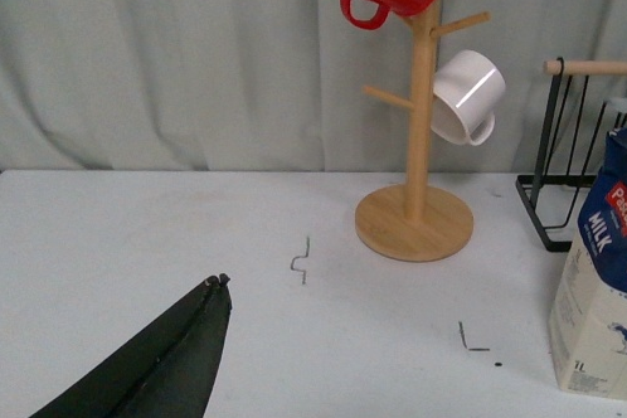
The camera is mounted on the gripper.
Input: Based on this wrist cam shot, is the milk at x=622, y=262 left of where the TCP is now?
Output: No
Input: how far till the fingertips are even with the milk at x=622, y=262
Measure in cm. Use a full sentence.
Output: To be level with the milk at x=622, y=262, the gripper must still advance 15.3 centimetres.
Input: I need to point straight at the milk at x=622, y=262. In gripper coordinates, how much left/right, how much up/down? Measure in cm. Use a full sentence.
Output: To line the gripper up with the milk at x=622, y=262 in its own frame, it should move 13.4 centimetres right and 12.3 centimetres down.
